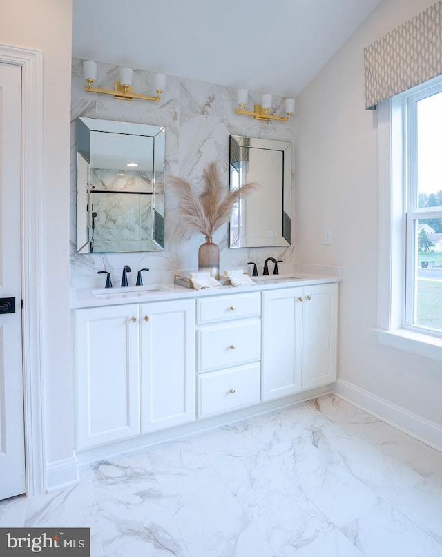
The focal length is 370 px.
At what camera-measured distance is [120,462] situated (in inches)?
77.5

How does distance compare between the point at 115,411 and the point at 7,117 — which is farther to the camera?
the point at 115,411

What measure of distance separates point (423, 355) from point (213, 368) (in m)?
1.21

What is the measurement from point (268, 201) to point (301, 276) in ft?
2.11

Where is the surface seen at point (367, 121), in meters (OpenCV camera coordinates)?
(0.95, -1.02, 2.41)

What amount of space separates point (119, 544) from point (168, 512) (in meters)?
0.24

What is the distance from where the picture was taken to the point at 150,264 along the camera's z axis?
255cm

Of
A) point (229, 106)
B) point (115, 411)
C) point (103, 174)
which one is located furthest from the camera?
point (229, 106)

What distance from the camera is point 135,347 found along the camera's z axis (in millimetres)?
1971

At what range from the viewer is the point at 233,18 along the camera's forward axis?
89.6 inches

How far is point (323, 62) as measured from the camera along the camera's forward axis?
2713 millimetres

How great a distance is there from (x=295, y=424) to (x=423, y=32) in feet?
7.62

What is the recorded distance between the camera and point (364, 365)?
8.41 ft

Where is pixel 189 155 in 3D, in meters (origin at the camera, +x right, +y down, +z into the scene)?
(-0.22, -0.87, 2.63)

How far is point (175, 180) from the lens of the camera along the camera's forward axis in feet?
7.99

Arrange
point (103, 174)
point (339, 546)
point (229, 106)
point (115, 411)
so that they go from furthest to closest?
point (229, 106) > point (103, 174) > point (115, 411) > point (339, 546)

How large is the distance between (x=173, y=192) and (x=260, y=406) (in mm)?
1565

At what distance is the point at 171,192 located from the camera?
256cm

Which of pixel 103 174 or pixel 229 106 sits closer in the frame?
pixel 103 174

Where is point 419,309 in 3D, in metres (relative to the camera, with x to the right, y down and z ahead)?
(1.22, 0.19, 2.29)

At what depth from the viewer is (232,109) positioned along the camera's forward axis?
2.78 meters

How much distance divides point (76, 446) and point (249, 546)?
96cm

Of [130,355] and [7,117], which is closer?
[7,117]
